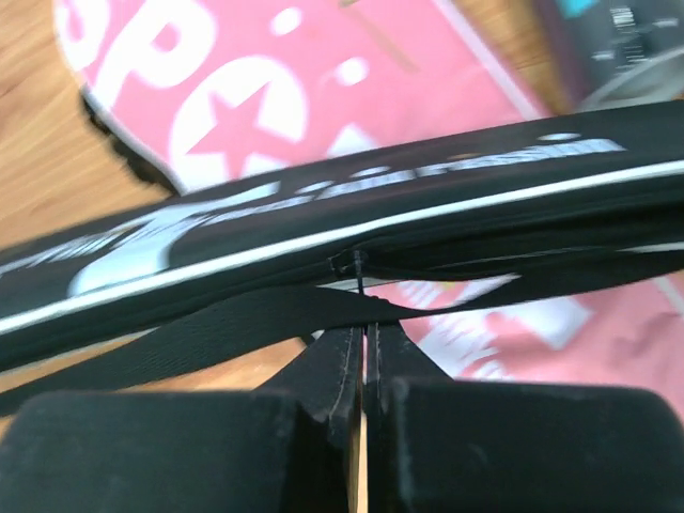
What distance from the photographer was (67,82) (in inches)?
15.75

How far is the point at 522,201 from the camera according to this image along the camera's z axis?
0.140m

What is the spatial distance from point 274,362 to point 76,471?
27.7cm

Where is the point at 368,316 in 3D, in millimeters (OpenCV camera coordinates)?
(7, 16, 122)

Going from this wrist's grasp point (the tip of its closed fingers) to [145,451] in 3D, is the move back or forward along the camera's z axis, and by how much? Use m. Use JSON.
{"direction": "back", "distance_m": 0.117}

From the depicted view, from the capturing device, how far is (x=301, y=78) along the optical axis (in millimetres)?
286

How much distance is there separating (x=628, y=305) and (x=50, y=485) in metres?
0.248

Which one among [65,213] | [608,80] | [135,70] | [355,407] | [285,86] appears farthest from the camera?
[65,213]

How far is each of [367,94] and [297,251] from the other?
0.520 feet

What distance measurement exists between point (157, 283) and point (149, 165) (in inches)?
8.18

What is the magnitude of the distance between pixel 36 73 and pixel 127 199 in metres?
0.165

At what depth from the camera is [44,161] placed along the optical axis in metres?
0.399

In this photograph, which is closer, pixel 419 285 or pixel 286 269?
pixel 286 269

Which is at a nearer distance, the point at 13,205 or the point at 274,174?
the point at 274,174

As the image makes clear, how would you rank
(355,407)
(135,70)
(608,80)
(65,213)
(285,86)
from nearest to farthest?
(355,407)
(608,80)
(285,86)
(135,70)
(65,213)

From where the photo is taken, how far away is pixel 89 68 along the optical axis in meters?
0.357

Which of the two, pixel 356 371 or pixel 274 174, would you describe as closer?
pixel 356 371

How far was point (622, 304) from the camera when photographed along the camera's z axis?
22.0 cm

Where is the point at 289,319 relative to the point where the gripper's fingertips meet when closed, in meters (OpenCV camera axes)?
(-0.018, 0.003, -0.004)

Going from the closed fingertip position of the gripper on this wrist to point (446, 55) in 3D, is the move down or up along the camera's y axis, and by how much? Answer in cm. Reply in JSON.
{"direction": "up", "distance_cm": 13.5}

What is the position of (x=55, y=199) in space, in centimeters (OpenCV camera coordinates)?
(-23.7, -4.7, 38.9)

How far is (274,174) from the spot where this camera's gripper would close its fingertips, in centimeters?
12.7

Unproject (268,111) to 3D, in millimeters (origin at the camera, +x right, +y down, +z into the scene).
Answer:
(-46, -91, 291)

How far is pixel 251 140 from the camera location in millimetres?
294

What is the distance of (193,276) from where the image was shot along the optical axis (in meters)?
0.154

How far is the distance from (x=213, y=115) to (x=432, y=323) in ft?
0.638

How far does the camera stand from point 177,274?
156mm
